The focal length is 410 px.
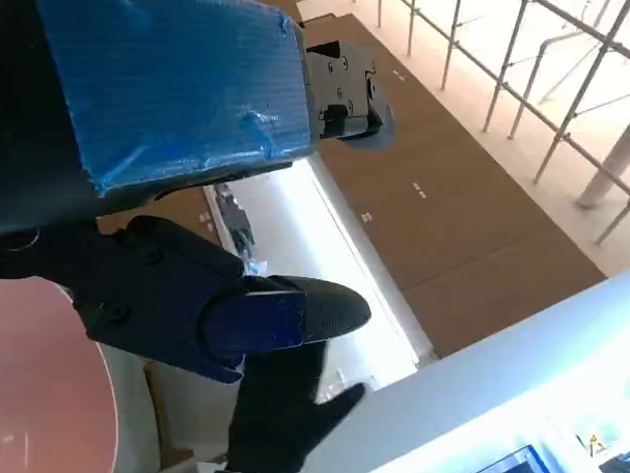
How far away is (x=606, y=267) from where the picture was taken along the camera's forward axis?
2190mm

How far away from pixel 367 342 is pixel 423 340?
33.7cm

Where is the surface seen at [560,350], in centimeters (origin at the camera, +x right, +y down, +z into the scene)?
(62.3, 28.8, 101.8)

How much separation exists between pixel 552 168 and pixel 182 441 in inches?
99.65

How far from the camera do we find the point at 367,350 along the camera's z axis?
2.10 metres

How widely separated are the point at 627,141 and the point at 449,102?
1195 millimetres

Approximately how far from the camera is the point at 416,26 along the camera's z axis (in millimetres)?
3333

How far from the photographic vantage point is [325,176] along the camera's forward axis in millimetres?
2428

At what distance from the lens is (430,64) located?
10.381ft

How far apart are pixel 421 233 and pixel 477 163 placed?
0.61 m

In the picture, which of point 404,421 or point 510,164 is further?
point 510,164

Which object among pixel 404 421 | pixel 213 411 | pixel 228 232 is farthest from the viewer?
pixel 228 232

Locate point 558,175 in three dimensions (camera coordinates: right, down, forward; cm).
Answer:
(151.5, -37.7, 249.5)

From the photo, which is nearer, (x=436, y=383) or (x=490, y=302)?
(x=436, y=383)

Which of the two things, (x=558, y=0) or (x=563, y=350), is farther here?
(x=558, y=0)

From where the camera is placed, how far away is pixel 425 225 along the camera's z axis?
2.15m

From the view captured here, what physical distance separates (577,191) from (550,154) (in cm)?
28.9

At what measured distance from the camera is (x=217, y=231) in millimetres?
2213

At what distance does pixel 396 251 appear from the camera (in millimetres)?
2095

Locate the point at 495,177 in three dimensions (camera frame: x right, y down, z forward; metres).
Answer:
(1.019, -0.331, 2.279)

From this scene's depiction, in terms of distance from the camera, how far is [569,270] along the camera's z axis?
1937 millimetres

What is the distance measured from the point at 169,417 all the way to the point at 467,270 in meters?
1.47

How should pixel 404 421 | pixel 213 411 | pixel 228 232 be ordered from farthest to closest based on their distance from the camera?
pixel 228 232
pixel 213 411
pixel 404 421
